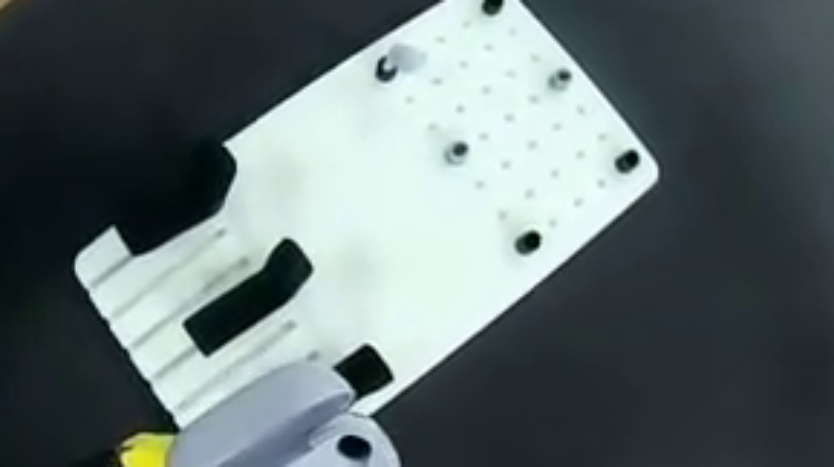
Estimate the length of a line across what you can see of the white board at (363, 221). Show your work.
Actual span ≈ 15.8 cm
Endpoints: (277, 107), (458, 346)
Span in the image = √((458 − 277)² + (346 − 107)²) = 300 px
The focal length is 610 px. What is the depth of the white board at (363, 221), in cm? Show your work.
Distance from the camera = focal length × actual span / span in the image = 610 × 15.8 / 300 = 32.1 cm
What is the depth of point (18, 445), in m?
0.30
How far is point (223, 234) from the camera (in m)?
0.31
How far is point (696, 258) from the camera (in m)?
0.32
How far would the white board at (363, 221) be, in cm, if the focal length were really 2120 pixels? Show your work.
Distance from the camera = focal length × actual span / span in the image = 2120 × 15.8 / 300 = 111.7 cm
